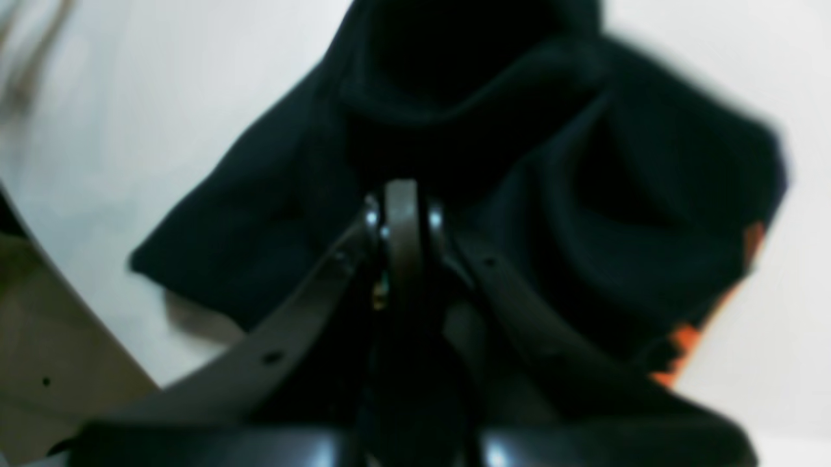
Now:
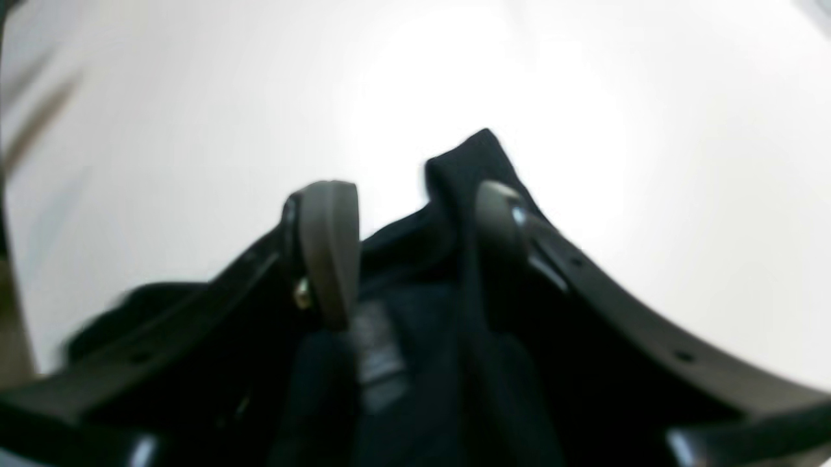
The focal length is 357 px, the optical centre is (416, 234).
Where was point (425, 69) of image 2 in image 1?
out of view
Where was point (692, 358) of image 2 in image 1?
on the gripper
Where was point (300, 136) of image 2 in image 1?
out of view
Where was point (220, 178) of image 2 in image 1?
[159, 23]
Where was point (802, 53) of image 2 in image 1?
out of view
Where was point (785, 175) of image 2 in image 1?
out of view
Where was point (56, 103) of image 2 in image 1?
out of view
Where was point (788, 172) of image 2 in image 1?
out of view
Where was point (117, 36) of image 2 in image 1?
out of view
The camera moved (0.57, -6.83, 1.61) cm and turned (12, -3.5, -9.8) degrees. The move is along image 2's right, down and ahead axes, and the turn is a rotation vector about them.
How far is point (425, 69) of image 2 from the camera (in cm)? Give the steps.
In image 1: out of view, so can't triangulate
Depth ~ 26.3 cm
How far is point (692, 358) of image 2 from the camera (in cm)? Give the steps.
In image 1: it moves with the camera, so can't triangulate
Depth ~ 5.3 cm
